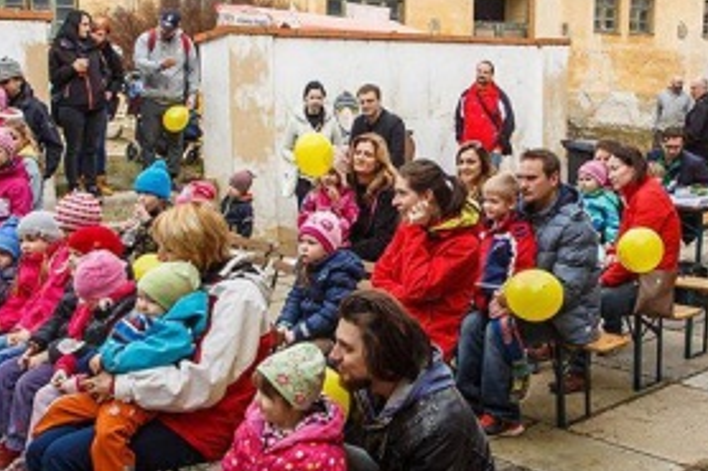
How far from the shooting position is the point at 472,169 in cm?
630

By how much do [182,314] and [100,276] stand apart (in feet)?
2.70

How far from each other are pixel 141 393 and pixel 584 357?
2.95 metres

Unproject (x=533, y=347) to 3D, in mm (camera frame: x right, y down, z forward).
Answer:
(922, 575, 5428)

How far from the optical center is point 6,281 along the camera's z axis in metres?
5.48

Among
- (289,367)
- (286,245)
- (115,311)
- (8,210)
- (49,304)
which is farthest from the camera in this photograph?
(286,245)

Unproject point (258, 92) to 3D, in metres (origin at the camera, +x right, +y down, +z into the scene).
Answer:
(-0.90, -1.34, 10.40)

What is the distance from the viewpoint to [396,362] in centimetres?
315

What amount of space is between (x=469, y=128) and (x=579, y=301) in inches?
242

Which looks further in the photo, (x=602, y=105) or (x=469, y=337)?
(x=602, y=105)

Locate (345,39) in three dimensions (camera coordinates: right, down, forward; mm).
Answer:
(-79, -1940, 10924)

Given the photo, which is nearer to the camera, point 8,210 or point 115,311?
point 115,311

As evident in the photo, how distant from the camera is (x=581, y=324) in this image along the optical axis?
5.30 meters

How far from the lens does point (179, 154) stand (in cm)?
1305

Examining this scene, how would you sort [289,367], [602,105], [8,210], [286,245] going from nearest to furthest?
[289,367] < [8,210] < [286,245] < [602,105]

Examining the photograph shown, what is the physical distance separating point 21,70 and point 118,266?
5793mm

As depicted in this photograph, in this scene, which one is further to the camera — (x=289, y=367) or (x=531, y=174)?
(x=531, y=174)

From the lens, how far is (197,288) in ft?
12.2

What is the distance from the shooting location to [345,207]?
6.51 meters

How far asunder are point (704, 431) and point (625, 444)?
1.61 ft

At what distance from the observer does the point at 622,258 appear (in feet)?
19.3

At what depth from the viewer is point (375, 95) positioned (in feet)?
30.2

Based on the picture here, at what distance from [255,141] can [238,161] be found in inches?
10.5
